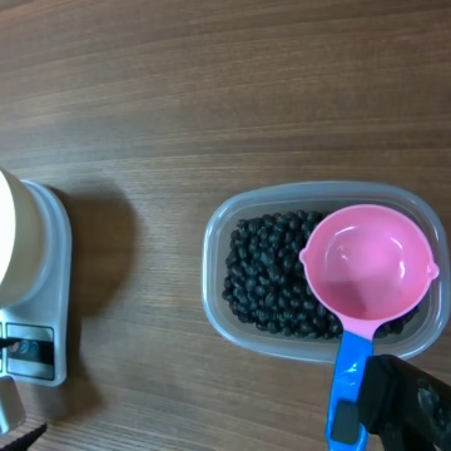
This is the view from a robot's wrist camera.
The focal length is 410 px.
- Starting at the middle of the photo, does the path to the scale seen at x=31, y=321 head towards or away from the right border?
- Away from
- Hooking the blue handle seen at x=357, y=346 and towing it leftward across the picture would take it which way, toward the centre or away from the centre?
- Toward the centre
